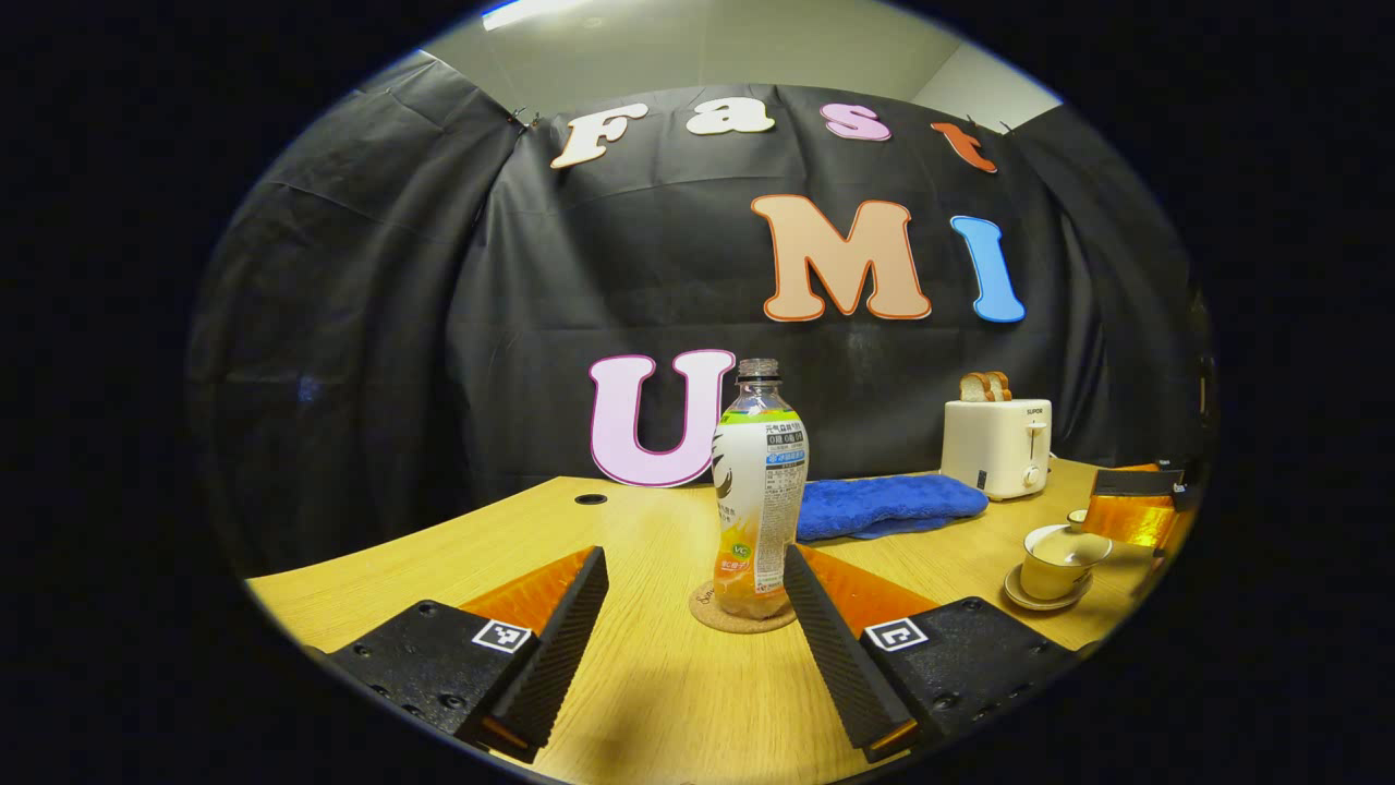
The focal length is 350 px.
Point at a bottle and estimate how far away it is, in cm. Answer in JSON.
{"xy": [757, 439], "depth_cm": 18.1}
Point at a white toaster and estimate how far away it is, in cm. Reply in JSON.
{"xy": [981, 450], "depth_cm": 39.5}
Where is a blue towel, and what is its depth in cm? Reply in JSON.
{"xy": [888, 505], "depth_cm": 33.0}
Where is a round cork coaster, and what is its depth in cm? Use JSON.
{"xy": [710, 614], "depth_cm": 20.9}
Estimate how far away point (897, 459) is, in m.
0.60
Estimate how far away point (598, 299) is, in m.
0.66
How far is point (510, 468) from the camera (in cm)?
65.2
